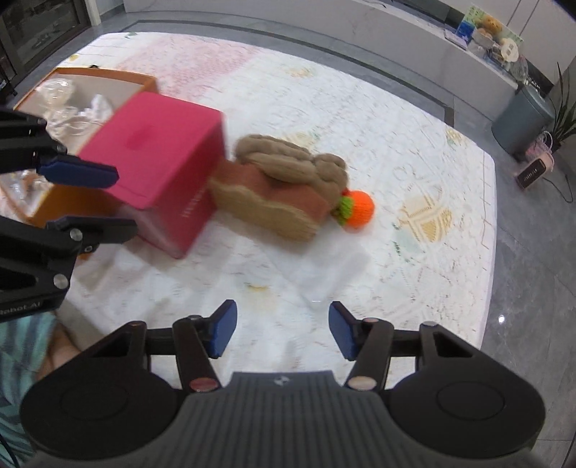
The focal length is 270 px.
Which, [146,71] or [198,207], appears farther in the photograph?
[146,71]

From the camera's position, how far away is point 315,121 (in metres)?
0.374

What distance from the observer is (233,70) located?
0.415 metres

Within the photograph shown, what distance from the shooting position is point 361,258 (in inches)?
11.66

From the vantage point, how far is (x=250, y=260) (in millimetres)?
285

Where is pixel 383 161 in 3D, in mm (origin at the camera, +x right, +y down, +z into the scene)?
(140, -117, 358)

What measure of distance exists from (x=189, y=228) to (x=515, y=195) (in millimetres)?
1360

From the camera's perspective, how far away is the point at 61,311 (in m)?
0.278

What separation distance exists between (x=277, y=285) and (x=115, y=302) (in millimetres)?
185

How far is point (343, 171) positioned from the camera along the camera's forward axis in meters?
0.288

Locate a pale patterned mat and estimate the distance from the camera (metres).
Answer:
(360, 119), 0.388 metres

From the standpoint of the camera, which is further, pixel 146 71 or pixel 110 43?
pixel 110 43

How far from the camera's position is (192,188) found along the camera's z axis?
230 millimetres

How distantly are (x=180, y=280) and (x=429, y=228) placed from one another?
0.313 m

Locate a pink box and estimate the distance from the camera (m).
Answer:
(158,158), 0.193 m

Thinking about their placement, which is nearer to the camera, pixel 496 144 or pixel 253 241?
pixel 253 241

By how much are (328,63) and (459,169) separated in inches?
40.80

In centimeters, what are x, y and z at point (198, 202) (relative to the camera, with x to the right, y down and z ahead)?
(-8.6, -3.9, 25.2)

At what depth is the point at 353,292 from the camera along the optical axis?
281mm
